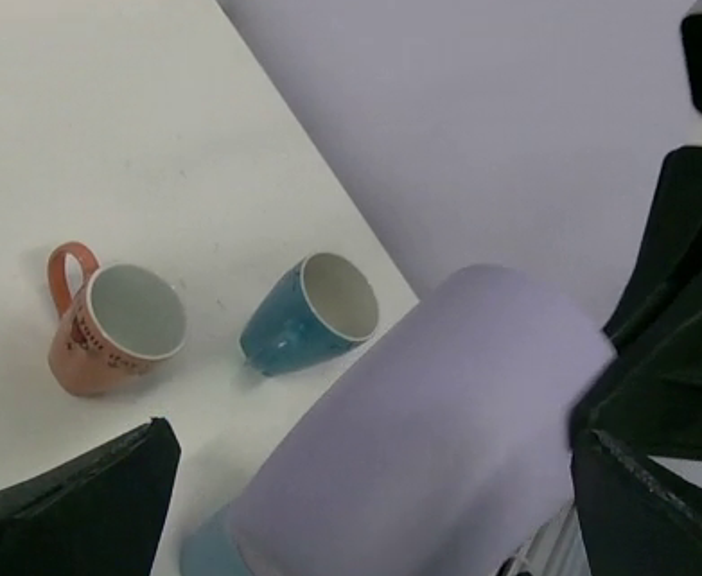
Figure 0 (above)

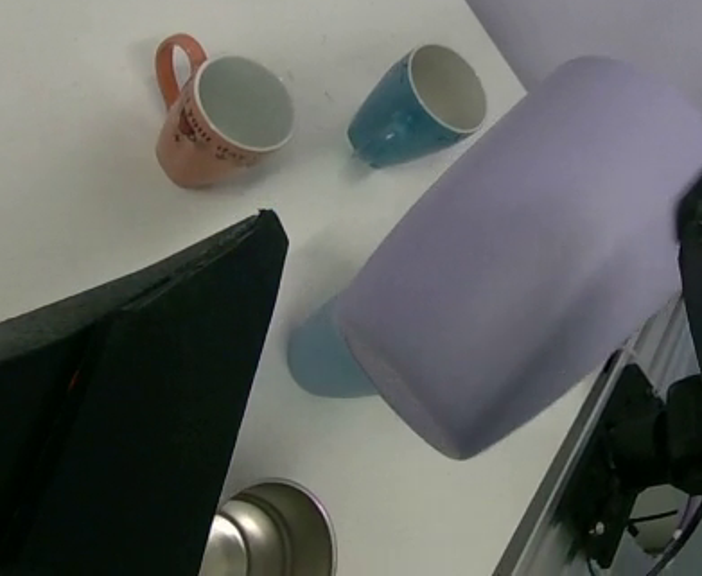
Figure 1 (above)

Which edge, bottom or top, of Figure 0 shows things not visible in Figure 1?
Top.
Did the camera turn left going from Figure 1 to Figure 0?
No.
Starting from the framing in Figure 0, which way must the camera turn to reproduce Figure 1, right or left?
Left.
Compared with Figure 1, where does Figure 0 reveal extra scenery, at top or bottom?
Top.
